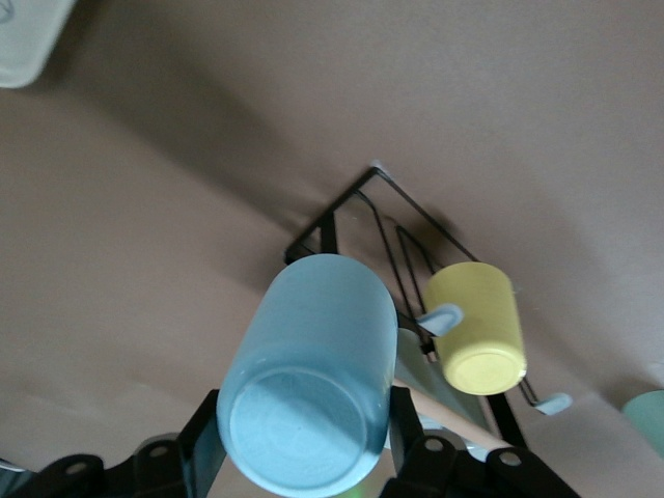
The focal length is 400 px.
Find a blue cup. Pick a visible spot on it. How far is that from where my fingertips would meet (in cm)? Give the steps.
Where the fingertips would meet: pixel (310, 405), depth ≈ 16.4 cm
Blue cup: pixel (303, 405), depth ≈ 12.4 cm
Ahead = object depth - fingertip depth = 12.4 - 16.4 = -4.0 cm
Right of the fingertips ≈ 0.1 cm
Down from the fingertips ≈ -1.5 cm
Total distance = sqrt(ahead^2 + right^2 + down^2) = sqrt((-4.0)^2 + 0.1^2 + (-1.5)^2) = 4.3 cm
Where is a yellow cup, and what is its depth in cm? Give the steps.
Location: (482, 357)
Edge pixels: (460, 264), (493, 393)
Size in the image = sqrt((493 - 460)^2 + (393 - 264)^2) = 133 px
Real size ≈ 10.4 cm
Depth = focal length * real size / size in the image = 400 * 10.4 / 133 = 31.3 cm
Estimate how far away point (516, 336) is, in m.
0.300
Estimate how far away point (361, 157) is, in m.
0.356
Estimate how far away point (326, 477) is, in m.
0.128
